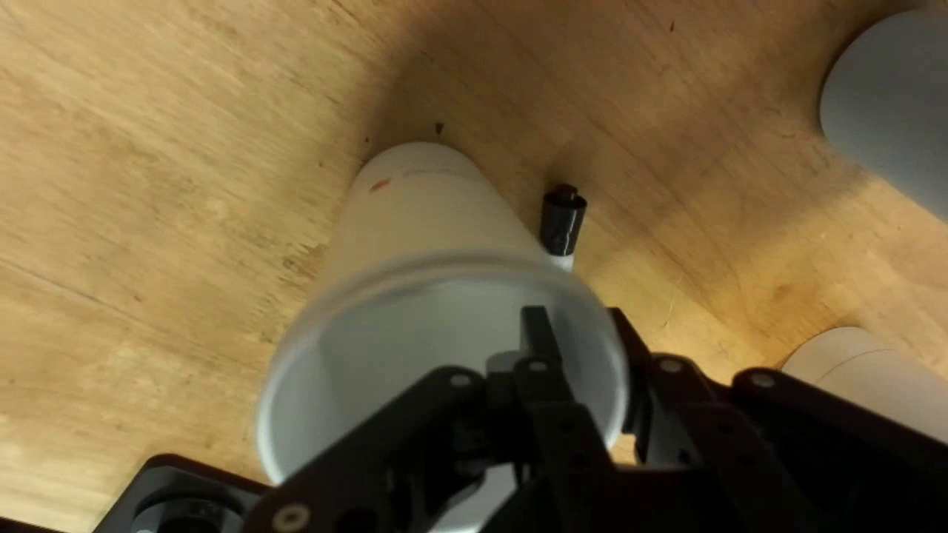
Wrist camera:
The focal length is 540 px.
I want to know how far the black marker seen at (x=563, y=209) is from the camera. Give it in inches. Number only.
8.5

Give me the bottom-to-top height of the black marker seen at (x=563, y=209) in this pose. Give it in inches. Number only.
0.8

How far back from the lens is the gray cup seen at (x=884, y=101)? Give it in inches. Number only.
7.6

